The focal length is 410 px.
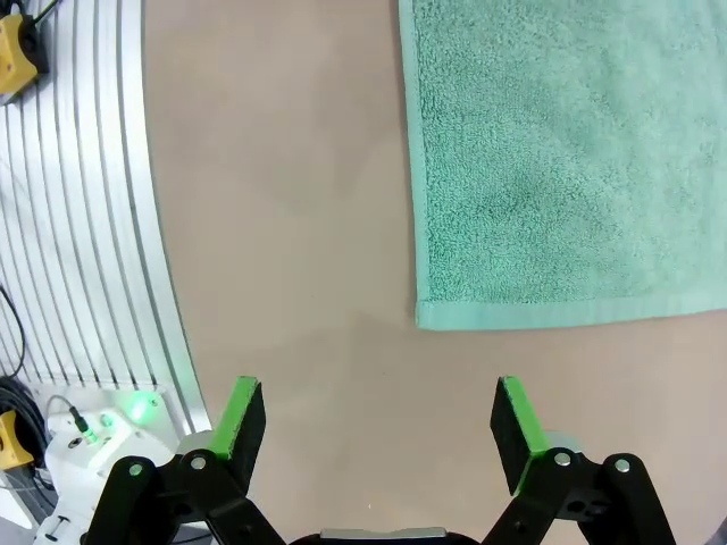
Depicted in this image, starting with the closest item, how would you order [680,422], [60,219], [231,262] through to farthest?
[231,262], [680,422], [60,219]

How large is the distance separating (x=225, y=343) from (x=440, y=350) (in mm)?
130

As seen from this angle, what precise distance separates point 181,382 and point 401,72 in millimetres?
383

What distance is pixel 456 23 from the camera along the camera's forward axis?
0.586ft

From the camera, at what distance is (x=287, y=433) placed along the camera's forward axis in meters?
0.26

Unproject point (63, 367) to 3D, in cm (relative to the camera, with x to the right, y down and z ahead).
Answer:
(-38.8, 11.0, 42.1)

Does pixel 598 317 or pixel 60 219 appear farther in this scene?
pixel 60 219

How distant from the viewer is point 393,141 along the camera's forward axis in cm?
20.1

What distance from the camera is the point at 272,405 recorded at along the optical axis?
257mm

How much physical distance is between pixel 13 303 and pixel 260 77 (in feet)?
1.55

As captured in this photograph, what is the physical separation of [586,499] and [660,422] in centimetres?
26.7

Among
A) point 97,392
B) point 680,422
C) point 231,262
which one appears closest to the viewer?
point 231,262

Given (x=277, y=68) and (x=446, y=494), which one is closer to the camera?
(x=277, y=68)

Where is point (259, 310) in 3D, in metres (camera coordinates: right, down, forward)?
(-0.061, 0.017, 0.234)

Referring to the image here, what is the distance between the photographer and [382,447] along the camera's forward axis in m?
0.27

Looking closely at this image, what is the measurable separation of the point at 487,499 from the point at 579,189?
0.24 meters

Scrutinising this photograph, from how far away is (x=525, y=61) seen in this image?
0.18 meters

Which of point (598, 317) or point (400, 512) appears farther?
point (400, 512)

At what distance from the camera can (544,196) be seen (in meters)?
0.21

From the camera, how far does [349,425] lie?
10.25 inches

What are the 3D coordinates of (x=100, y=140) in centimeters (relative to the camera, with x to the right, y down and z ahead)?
(-26.1, -14.0, 33.1)

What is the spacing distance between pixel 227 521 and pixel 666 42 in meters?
0.31

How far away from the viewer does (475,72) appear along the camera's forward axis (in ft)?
0.61
